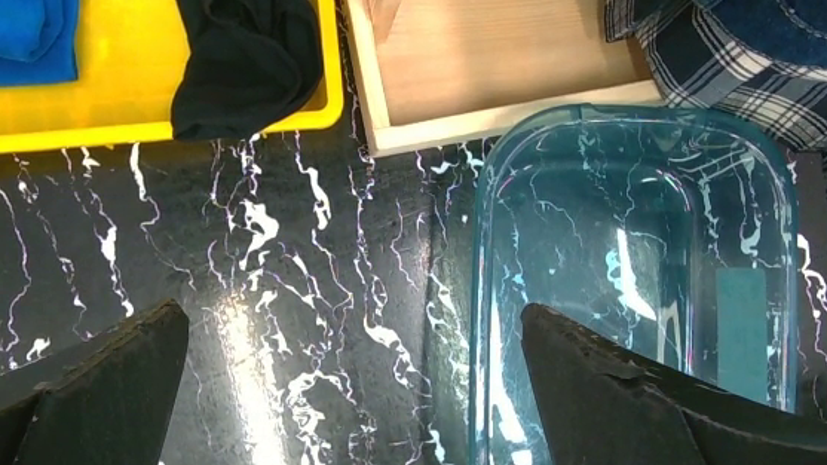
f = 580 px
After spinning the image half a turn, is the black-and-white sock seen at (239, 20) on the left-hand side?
no
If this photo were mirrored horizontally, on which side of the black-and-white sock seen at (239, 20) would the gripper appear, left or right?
left
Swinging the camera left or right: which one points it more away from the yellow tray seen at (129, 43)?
right
